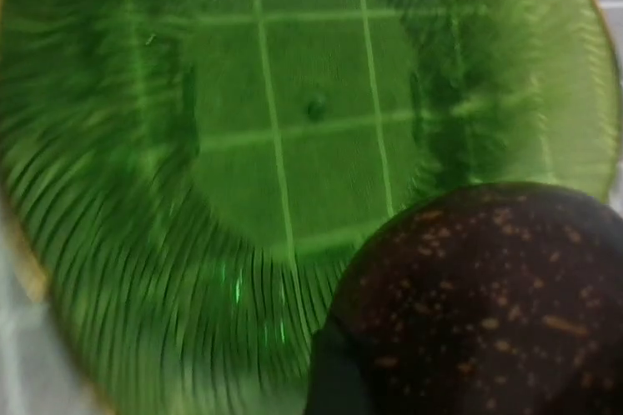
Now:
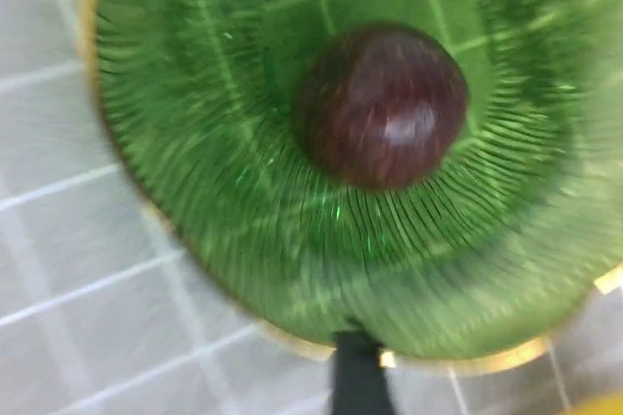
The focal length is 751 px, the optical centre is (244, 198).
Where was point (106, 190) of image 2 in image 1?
out of view
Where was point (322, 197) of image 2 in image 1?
[222, 266]
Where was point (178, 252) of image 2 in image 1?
[27, 316]
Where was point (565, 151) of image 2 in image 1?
hidden
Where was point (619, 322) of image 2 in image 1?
out of view
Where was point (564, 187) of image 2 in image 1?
hidden
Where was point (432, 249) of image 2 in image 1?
hidden
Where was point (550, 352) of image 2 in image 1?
out of view
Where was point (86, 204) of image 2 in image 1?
out of view
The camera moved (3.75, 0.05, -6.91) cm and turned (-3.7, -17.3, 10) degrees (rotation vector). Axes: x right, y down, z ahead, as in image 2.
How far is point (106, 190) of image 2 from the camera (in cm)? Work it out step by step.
In image 1: out of view, so can't triangulate
Depth by eye ~ 29.0 cm
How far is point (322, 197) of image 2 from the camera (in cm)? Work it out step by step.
In image 1: (222, 266)
Lens distortion: small
Corrected for the turn = (222, 266) rotated by (3.7, 17.3, -10) degrees = (461, 201)
Parallax in x = 461 - 322 = 139 px
Pixels from centre = 461 - 244 = 217 px
Depth = (focal length * move right - pixels from centre * move ahead) / parallax = (751 * 3.75 - 217 * (-6.91)) / 139 = (2816.25 - (-1499.47)) / 139 = 4315.72 / 139 = 31.0 cm
